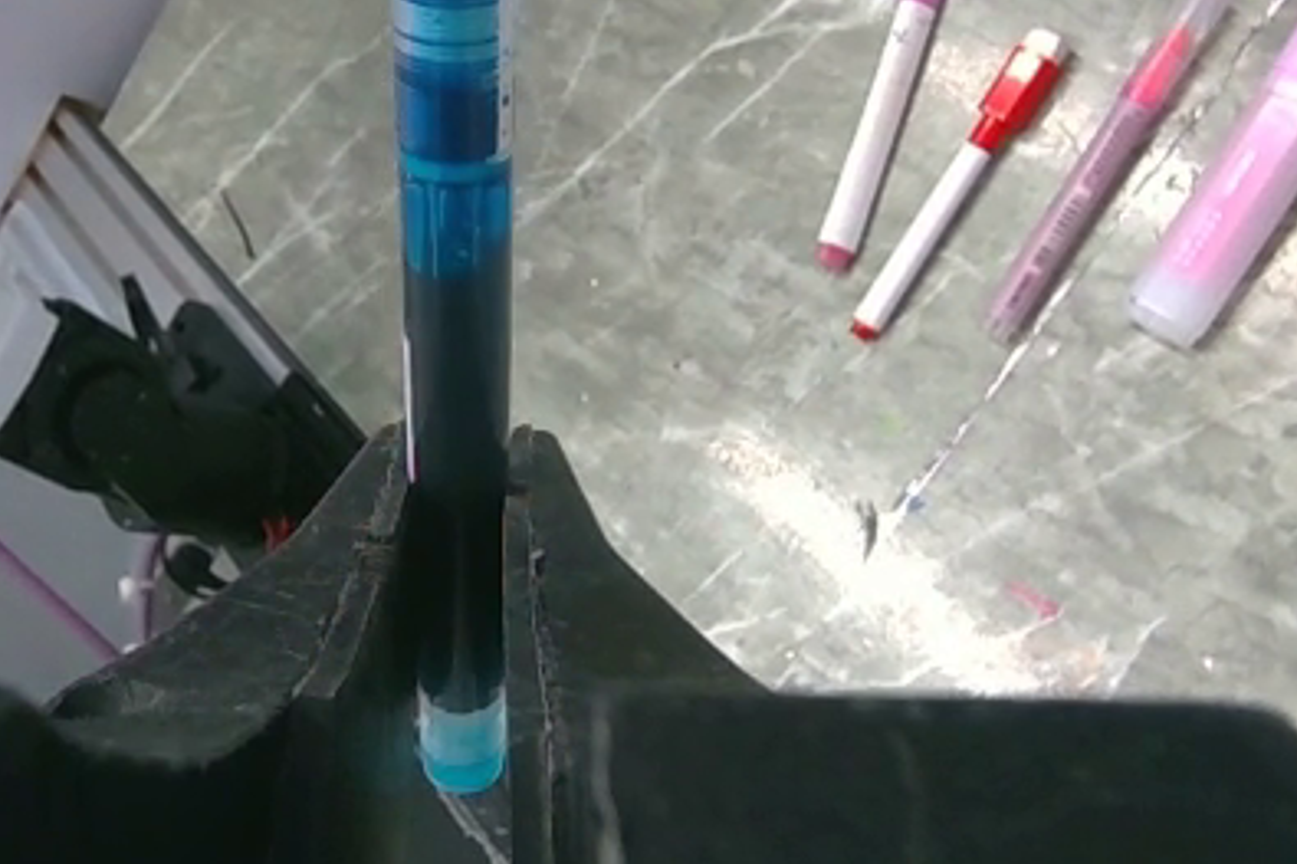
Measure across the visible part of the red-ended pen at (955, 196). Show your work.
Actual size ≈ 11.1 cm
Edges: (870, 341), (1053, 33)
Size in the image = sqrt((1053 - 870)^2 + (341 - 33)^2) = 358 px
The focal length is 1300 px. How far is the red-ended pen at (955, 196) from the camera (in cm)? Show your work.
Distance = focal length * actual size / size in the image = 1300 * 11.1 / 358 = 40.3 cm
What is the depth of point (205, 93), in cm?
68.5
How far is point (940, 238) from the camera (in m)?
0.417
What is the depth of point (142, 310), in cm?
64.3
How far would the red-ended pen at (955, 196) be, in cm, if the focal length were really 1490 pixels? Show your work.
Distance = focal length * actual size / size in the image = 1490 * 11.1 / 358 = 46.2 cm
